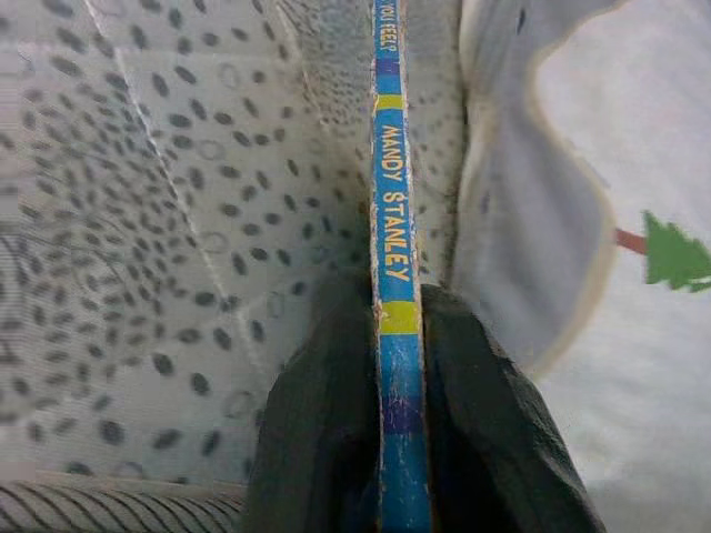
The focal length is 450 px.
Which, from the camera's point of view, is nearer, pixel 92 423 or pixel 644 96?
pixel 92 423

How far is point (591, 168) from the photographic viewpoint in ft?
0.82

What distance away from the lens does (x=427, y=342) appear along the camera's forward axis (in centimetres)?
7.2

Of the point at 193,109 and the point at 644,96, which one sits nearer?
the point at 193,109

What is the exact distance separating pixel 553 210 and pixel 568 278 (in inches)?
1.67

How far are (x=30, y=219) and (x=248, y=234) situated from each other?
0.212 ft

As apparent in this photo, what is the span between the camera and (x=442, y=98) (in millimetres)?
309

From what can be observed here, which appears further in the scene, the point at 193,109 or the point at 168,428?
the point at 193,109

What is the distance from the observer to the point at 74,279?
119 mm

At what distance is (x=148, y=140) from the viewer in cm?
14.4

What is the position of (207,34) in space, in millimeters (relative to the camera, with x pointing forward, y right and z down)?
(170, -56, -87)

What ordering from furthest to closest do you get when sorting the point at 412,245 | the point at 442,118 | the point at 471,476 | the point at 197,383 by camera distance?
the point at 442,118 > the point at 197,383 > the point at 412,245 > the point at 471,476

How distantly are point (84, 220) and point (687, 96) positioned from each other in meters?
0.30

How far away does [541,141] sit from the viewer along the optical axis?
0.915 ft

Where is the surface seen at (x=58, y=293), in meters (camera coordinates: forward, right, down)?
(0.116, -0.076, 0.007)

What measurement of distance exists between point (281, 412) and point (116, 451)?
0.08m

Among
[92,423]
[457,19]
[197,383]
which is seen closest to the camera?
[92,423]

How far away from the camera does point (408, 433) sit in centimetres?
6.5

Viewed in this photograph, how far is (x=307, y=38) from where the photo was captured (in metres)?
0.21

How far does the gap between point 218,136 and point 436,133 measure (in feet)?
0.55

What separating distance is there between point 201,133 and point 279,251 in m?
0.05

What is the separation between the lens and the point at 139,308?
13.0 centimetres

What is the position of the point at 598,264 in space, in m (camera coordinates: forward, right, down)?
(0.234, 0.125, 0.000)
